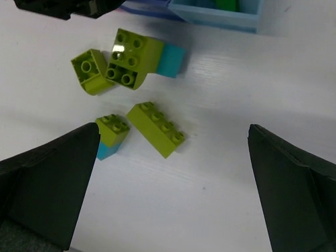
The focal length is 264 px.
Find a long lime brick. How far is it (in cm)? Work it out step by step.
Position in the image: (155, 129)
Edges: (135, 105), (176, 148)
Apparent size = √((176 − 135)² + (148 − 105)²) = 59 px
Real size ≈ 6.3 cm
Distance = focal length × real size / apparent size = 264 × 6.3 / 59 = 28.2 cm
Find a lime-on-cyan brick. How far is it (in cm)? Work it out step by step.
Position in the image: (112, 134)
Edges: (112, 114), (113, 153)
Apparent size = √((113 − 112)² + (153 − 114)²) = 39 px
Real size ≈ 4.6 cm
Distance = focal length × real size / apparent size = 264 × 4.6 / 39 = 31.1 cm
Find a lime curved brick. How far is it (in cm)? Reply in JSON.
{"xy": [93, 71], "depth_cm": 30.6}
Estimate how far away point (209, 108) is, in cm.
28.9
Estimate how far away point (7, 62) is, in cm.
36.4
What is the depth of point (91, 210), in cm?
34.3
